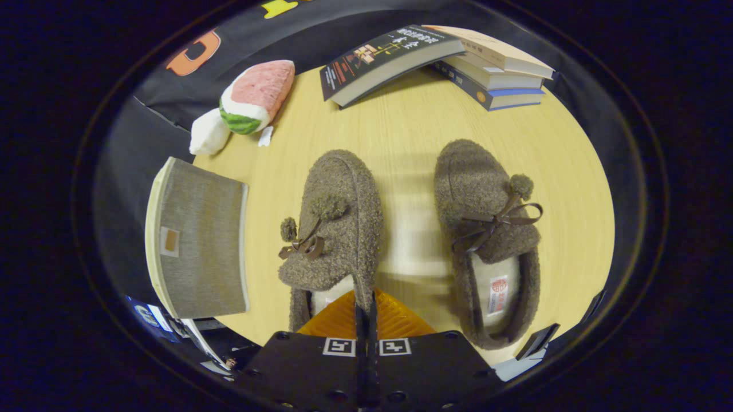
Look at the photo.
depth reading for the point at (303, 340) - 0.06 m.
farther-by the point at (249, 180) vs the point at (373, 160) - 0.06 m.
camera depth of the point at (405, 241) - 0.20 m.
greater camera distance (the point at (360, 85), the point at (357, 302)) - The point at (360, 85).
